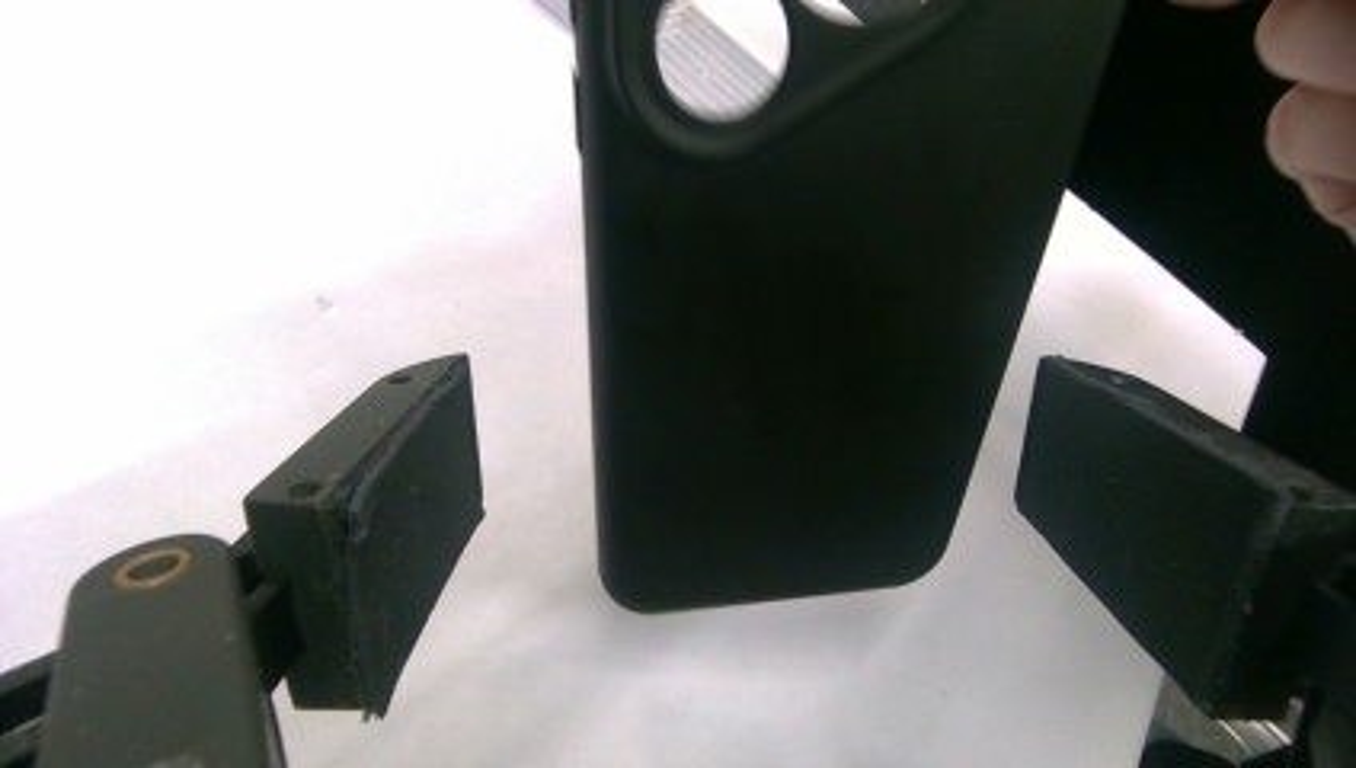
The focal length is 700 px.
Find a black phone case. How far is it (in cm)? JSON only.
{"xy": [820, 232], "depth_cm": 10.6}
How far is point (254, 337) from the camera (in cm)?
17.5
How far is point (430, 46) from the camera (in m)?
0.27
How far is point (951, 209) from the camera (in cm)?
10.8
